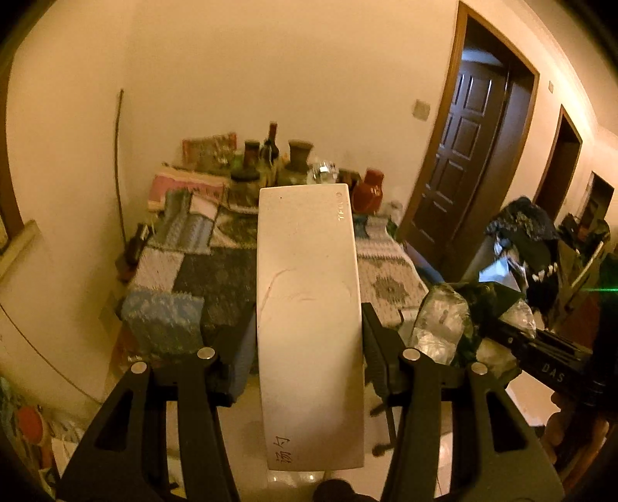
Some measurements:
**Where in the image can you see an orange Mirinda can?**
can't see any orange Mirinda can

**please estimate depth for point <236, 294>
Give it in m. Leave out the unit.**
0.490

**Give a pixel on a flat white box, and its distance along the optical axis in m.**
<309, 321>, 0.101 m

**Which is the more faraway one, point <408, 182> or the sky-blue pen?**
not visible

